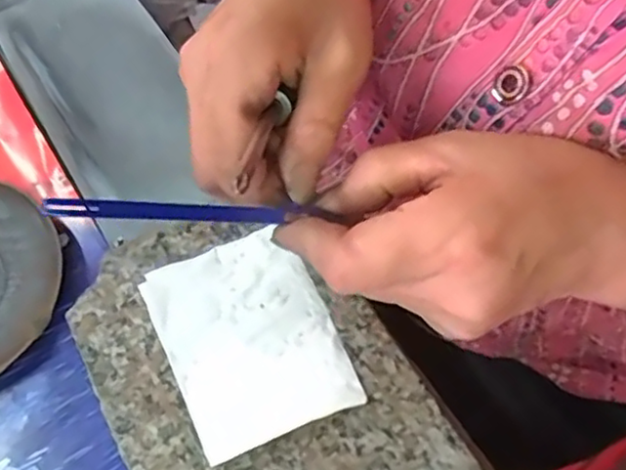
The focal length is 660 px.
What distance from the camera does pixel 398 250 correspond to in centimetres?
21.5

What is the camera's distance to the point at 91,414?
31.3 centimetres

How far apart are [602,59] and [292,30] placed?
106 mm

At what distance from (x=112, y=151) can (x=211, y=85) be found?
0.500ft

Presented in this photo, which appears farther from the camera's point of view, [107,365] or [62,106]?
[62,106]

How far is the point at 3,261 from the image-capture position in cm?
33.4

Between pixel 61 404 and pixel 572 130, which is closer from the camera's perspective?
pixel 572 130

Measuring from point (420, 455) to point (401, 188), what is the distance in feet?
0.403

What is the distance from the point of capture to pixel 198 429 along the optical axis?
0.289 m

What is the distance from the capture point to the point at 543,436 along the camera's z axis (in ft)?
1.573

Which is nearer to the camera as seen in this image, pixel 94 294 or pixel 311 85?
pixel 311 85

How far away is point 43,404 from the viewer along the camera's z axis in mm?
313

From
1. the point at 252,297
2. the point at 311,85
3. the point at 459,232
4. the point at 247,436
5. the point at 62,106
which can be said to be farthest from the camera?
the point at 62,106

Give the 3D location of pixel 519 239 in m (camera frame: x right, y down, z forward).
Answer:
(0.063, 0.001, 0.217)

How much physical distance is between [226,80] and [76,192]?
0.550 feet

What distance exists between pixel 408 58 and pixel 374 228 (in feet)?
0.346

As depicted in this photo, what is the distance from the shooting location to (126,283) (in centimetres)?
31.7

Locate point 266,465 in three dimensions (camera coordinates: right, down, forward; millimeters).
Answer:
(-21, 100, 290)

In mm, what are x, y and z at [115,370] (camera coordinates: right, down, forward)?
(-92, 63, 300)

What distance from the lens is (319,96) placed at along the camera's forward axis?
0.246m

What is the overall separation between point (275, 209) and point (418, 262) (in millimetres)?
58

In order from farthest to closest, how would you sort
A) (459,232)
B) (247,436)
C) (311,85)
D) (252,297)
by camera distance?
(252,297) > (247,436) > (311,85) > (459,232)

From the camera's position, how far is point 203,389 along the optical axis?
0.974 ft
